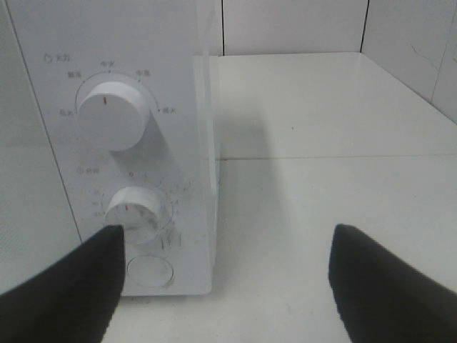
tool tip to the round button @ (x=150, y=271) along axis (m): 0.130
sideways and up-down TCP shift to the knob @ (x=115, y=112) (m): left: 0.060; up: 0.026
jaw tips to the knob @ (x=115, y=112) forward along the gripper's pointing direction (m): 0.092
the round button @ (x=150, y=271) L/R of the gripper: left
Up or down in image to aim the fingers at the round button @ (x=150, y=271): down
